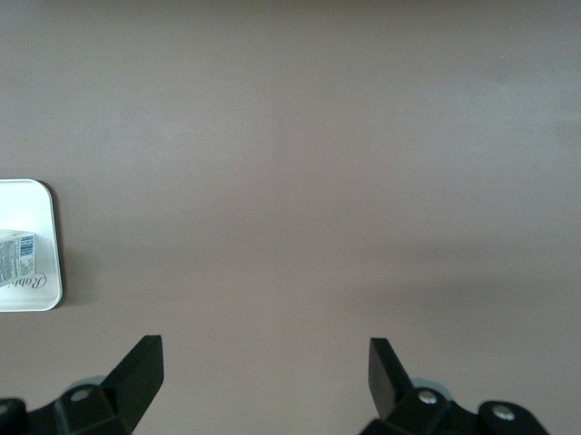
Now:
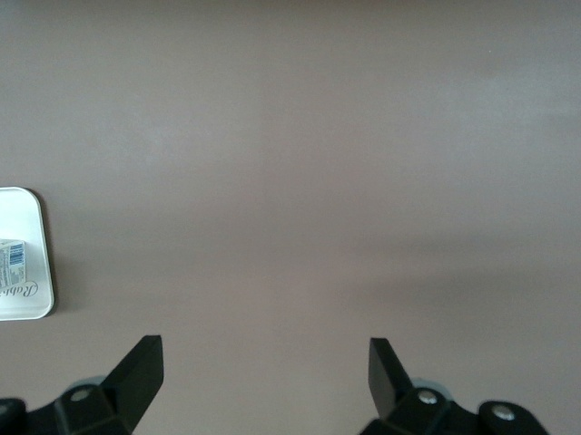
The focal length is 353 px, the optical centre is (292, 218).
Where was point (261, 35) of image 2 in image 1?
[276, 36]
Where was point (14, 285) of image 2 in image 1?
[24, 276]
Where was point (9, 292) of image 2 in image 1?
[18, 283]
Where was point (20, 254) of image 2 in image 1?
[30, 245]
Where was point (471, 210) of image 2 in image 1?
[479, 214]
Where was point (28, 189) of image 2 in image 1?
[40, 182]
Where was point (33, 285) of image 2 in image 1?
[42, 276]
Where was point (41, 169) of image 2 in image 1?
[54, 162]
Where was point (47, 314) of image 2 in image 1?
[55, 307]
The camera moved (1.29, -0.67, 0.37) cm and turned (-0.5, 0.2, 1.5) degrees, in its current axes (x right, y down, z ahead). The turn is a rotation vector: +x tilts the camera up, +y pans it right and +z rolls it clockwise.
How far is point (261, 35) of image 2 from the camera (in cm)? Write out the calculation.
Same point in image 1: (276, 36)
Lens distortion: small
Corrected for the turn = (276, 36) rotated by (0.5, -0.2, -1.5) degrees = (270, 33)
Shift in x = 270 - 261 = 9 px, too small to triangulate
Estimated depth ~ 52.6 cm
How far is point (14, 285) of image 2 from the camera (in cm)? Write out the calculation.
Same point in image 1: (24, 276)
Lens distortion: small
Corrected for the turn = (24, 276) rotated by (0.5, -0.2, -1.5) degrees = (24, 280)
Shift in x = 24 - 14 = 10 px
Pixels from centre = 24 - 292 = -268 px
Depth = (focal length * move right - pixels from centre * move ahead) / shift = (353 * 1.29 - (-268) * 0.37) / 10 = (455.37 - (-99.16)) / 10 = 554.53 / 10 = 55.5 cm
